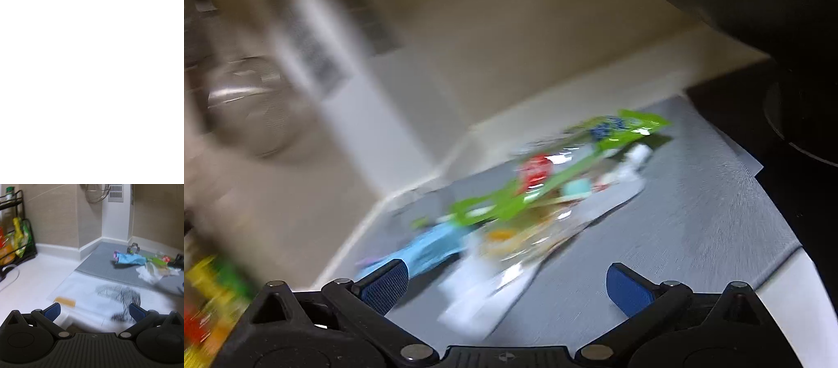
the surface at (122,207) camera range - 436 mm
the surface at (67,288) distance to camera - 293 mm
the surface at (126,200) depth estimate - 405 mm
